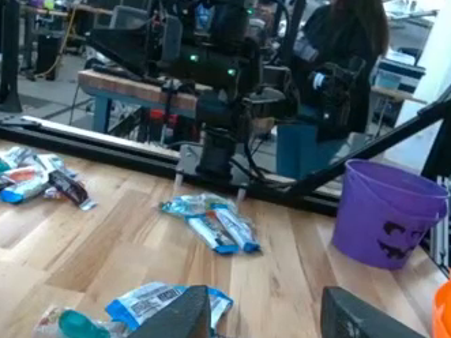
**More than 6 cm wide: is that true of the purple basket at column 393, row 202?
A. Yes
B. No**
A.

